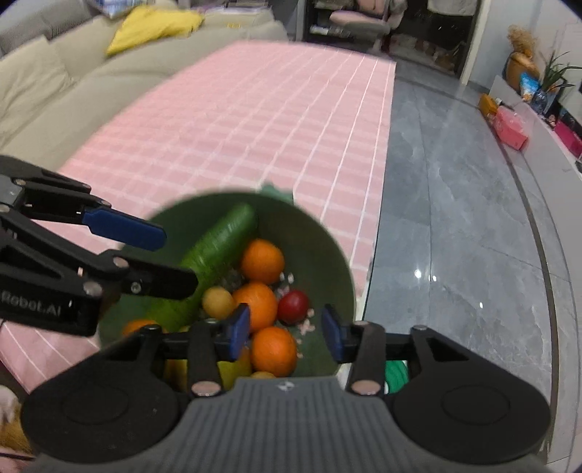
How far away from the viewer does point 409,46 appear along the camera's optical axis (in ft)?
8.714

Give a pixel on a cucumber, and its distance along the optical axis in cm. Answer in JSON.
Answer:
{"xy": [214, 254], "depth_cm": 21.3}

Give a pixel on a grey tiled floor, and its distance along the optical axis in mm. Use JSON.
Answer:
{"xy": [454, 218], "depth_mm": 894}

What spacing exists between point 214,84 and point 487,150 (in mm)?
1520

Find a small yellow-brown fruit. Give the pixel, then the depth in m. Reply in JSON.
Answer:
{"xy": [218, 302], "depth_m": 0.203}

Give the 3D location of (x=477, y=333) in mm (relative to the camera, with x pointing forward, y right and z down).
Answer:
(642, 566, 262)

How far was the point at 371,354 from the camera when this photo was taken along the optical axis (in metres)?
0.076

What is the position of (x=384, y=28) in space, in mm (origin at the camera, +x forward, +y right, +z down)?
(1451, 717, -1620)

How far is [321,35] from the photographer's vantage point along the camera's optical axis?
6.625 feet

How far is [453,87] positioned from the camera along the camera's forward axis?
1823mm

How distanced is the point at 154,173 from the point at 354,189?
293mm

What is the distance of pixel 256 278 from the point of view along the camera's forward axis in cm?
24.1

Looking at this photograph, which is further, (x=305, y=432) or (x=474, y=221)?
(x=474, y=221)

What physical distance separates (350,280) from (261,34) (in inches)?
56.45

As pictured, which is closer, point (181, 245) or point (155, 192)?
point (181, 245)

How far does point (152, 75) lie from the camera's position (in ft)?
2.204

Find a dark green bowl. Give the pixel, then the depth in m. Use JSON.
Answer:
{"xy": [320, 240], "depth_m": 0.222}

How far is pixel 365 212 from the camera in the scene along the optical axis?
0.334m

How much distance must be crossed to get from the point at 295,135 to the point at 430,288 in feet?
1.977

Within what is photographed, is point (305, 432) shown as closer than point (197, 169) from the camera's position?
Yes

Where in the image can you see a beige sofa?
(54, 91)

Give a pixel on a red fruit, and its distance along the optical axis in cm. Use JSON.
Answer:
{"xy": [293, 305], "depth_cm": 23.5}

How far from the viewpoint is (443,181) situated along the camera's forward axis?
1010 mm
